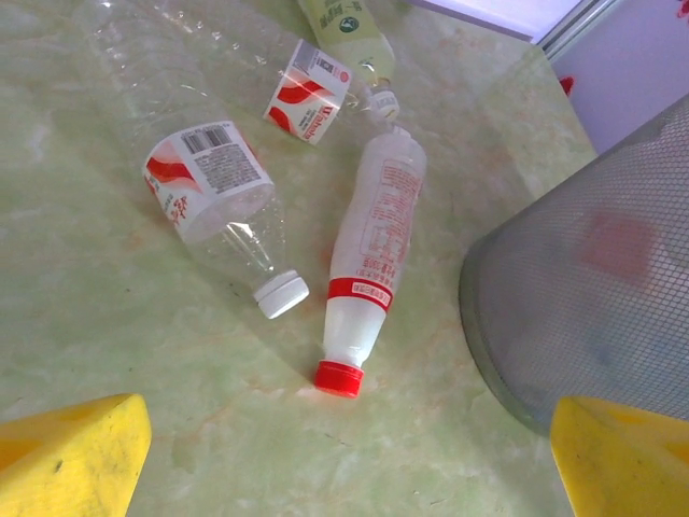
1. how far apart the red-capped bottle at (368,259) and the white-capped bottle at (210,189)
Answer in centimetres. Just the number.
11.4
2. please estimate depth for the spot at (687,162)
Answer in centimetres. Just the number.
24.1
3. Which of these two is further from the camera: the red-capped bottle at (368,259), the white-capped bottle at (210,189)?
red-capped bottle
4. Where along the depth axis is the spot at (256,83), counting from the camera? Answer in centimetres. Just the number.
31.8
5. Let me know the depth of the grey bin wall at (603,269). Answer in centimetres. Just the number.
27.4
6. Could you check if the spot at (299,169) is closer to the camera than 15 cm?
No
